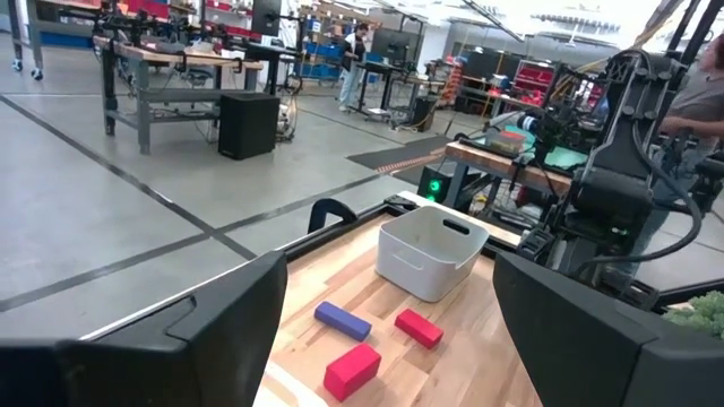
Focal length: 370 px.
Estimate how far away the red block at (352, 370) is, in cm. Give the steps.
Actual span ~ 3.8 cm
Edges: (341, 356), (362, 384)
Span in the image = sqrt((362 - 341)**2 + (384 - 356)**2) = 35 px
Distance from the camera = focal length * actual span / span in the image = 370 * 3.8 / 35 = 40.2 cm
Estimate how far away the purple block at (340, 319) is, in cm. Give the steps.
Actual span ~ 7.8 cm
Edges: (316, 308), (368, 333)
Span in the image = sqrt((368 - 316)**2 + (333 - 308)**2) = 58 px
Distance from the camera = focal length * actual span / span in the image = 370 * 7.8 / 58 = 49.8 cm
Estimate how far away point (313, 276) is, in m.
0.582
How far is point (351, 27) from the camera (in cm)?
513.9
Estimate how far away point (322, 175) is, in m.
3.514
